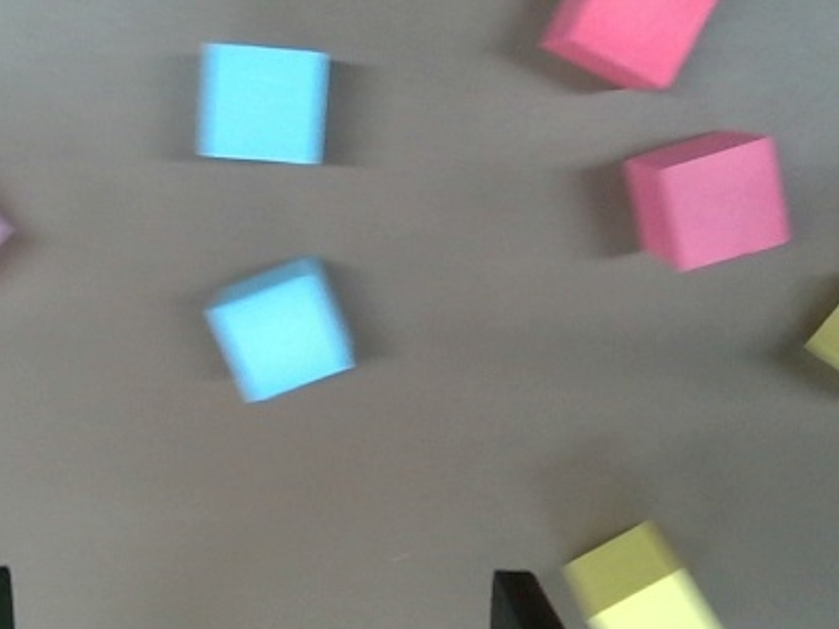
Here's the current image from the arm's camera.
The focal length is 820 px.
Prompt: To shove the pink block near x=638, y=5 toward the middle of the image, which side of it do you press on, left or right?
Response: right

Prompt: Imagine showing someone this image flipped left-to-right; which object would they see farther right, the pink block near x=638, y=5 or the light blue block near x=265, y=95?
Response: the light blue block

